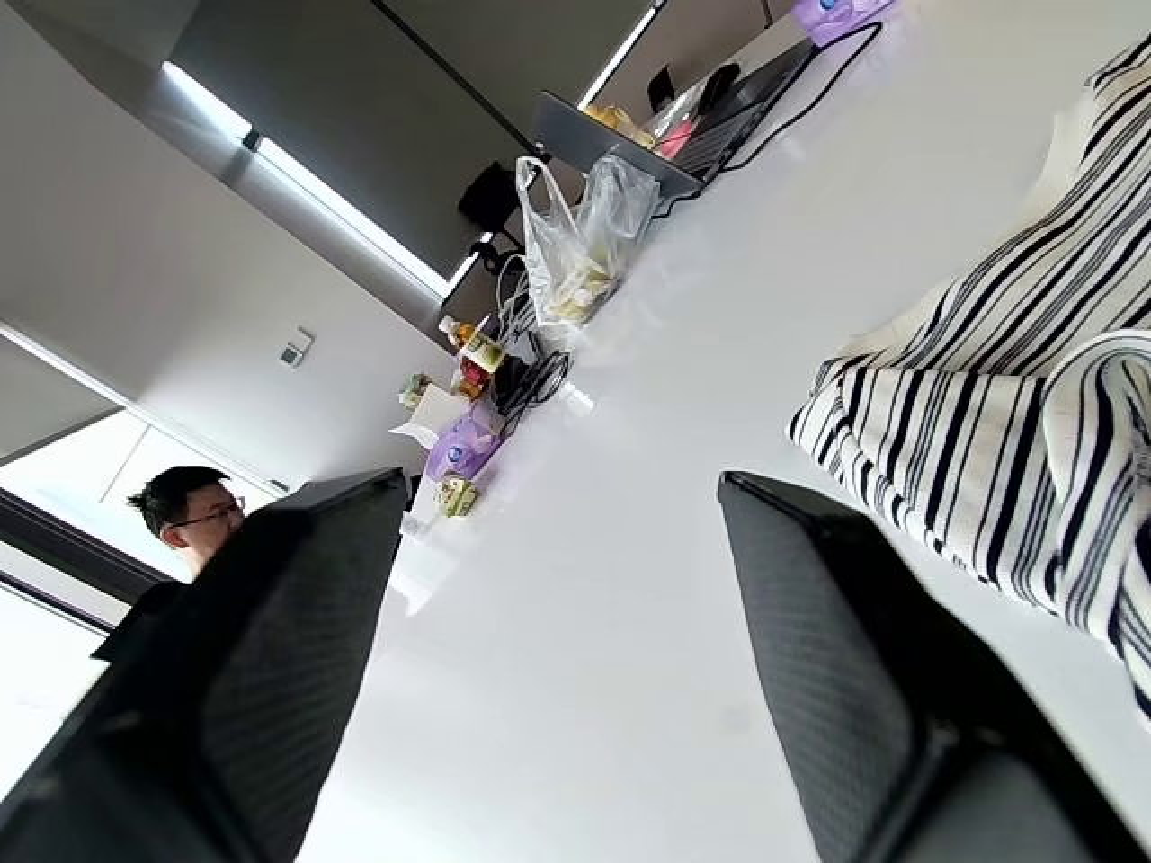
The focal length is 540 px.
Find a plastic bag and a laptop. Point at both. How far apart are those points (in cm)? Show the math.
Plastic bag: pixel (581, 247), depth ≈ 77.3 cm
Laptop: pixel (572, 135), depth ≈ 78.4 cm
Gap in the image plane ≈ 16.4 cm
Depth gap = 78.4 − 77.3 = 1.1 cm
Distance = √(gap in the image plane² + depth gap²) = √(16.4² + 1.1²) = 16.4 cm
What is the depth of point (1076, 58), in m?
0.278
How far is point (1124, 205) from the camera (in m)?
0.195
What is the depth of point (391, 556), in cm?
9.3
